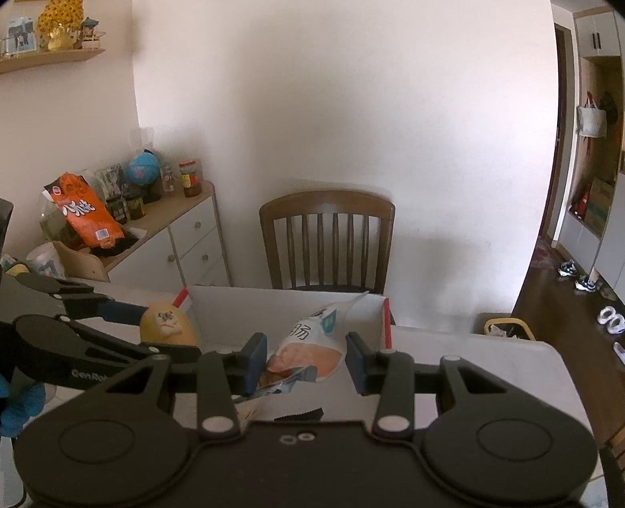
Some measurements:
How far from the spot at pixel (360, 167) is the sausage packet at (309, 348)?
36.7 in.
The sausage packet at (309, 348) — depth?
5.3 in.
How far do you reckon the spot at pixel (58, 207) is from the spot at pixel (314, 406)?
31.2 in.
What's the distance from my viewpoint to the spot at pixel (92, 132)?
32.0 in.
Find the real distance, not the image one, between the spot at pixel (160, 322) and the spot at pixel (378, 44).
38.1 in.
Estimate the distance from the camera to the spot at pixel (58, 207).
22.6 in.
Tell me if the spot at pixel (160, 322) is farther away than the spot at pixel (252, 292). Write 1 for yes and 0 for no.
0
